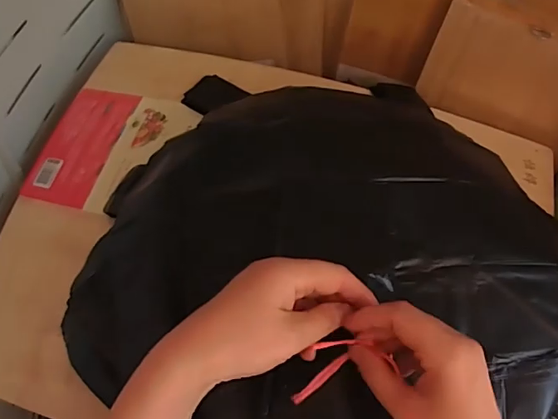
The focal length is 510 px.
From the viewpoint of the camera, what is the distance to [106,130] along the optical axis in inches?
25.52

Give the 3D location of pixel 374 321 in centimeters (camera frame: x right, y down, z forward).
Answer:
(6.0, 7.1, 31.6)

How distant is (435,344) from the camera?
28.4cm

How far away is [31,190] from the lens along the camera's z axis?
598 millimetres

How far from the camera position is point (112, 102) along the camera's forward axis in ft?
2.20

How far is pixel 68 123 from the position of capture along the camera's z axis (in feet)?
2.15

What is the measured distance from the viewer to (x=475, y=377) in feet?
0.91

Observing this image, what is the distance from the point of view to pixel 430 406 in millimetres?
280

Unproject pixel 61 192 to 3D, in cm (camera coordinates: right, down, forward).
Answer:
(-27.1, -3.1, 59.4)

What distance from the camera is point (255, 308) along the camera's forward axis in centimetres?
30.0

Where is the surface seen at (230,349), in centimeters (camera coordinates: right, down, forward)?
(-2.9, 7.9, 28.7)

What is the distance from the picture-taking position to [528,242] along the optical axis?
0.45 m
